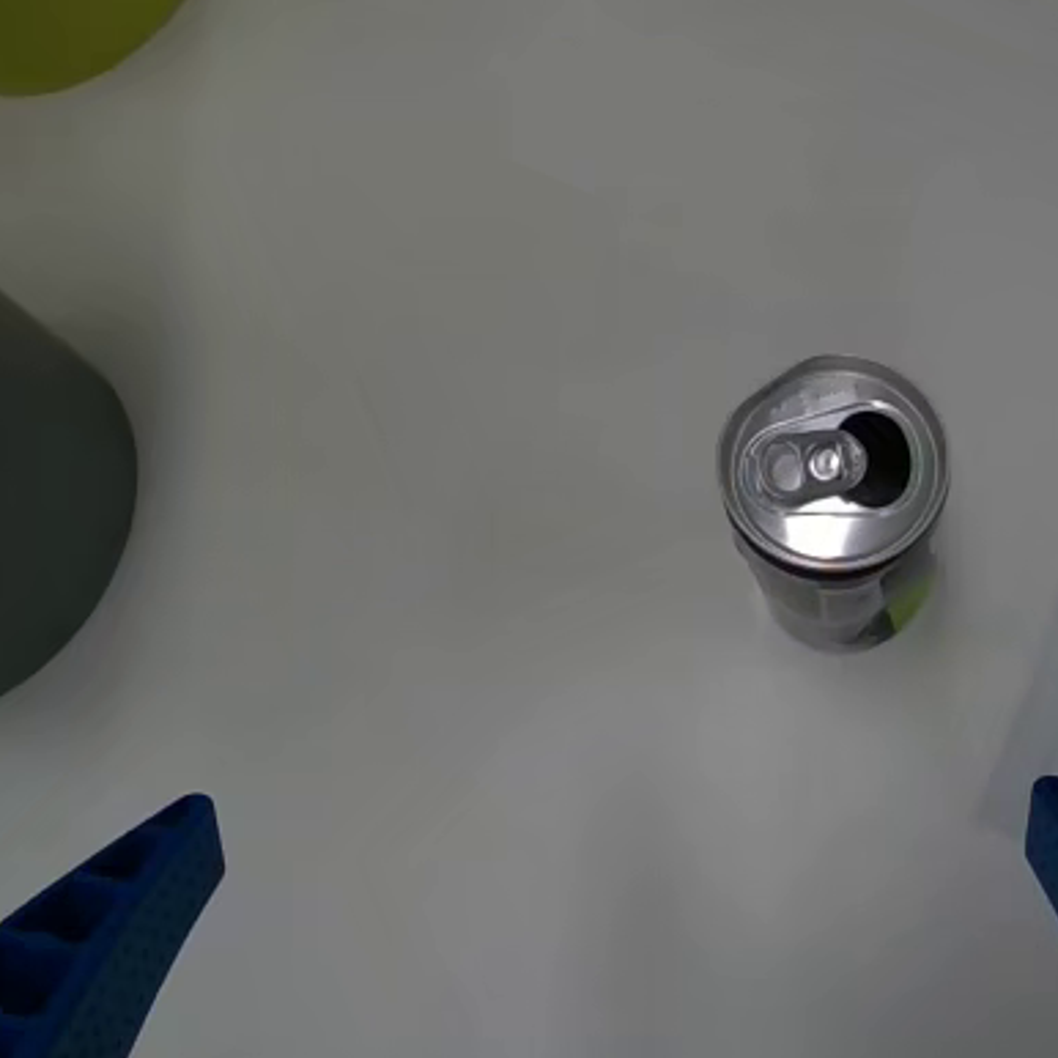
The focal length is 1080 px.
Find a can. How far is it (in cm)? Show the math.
Pixel: (831, 505)
Edges: (724, 504), (944, 504)
Span in pixels = 944 − 724 = 220 px
Real span ≈ 4.9 cm
Distance from the camera = focal length × real span ÷ span in pixels = 1080 × 4.9 ÷ 220 = 24.1 cm
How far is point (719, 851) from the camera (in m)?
0.322
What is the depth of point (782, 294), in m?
0.372
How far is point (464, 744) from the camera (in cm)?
34.8
